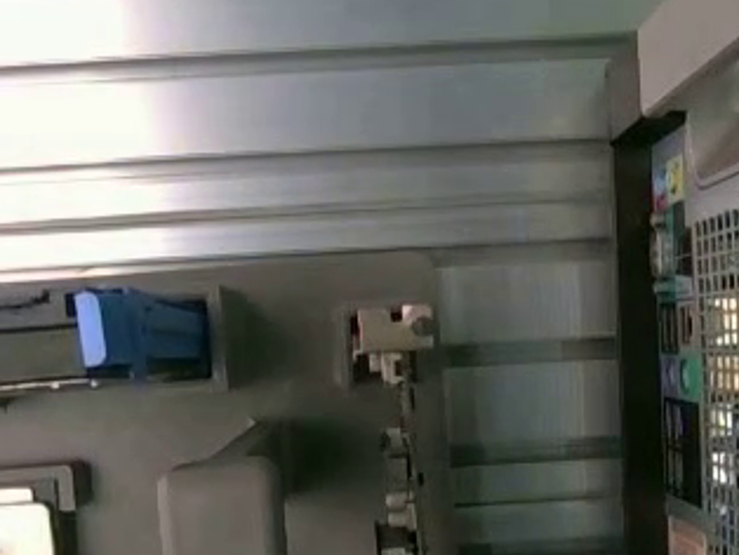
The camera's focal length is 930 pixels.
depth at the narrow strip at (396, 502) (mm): 290
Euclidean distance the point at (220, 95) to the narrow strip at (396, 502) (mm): 178
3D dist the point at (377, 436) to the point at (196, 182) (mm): 123
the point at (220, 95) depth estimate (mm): 373
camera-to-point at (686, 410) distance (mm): 323
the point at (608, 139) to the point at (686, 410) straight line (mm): 114
